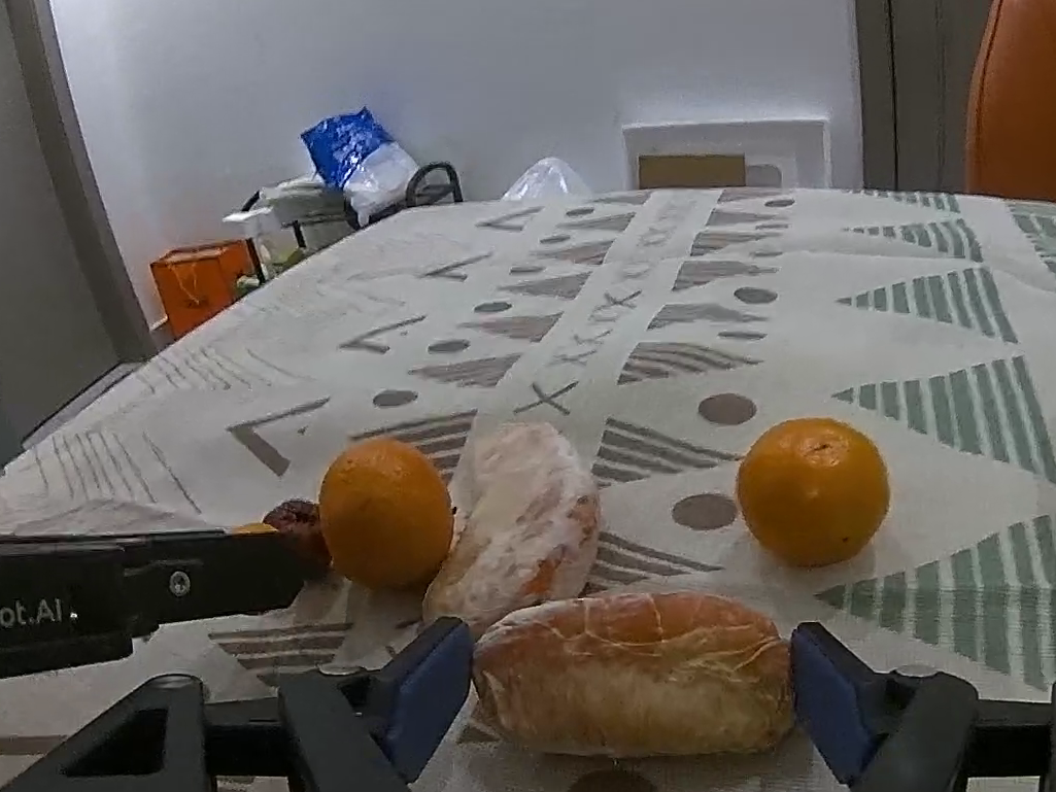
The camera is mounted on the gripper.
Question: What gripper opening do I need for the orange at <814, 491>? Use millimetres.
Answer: ~39 mm

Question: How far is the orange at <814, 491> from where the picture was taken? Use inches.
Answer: ~7.3 in

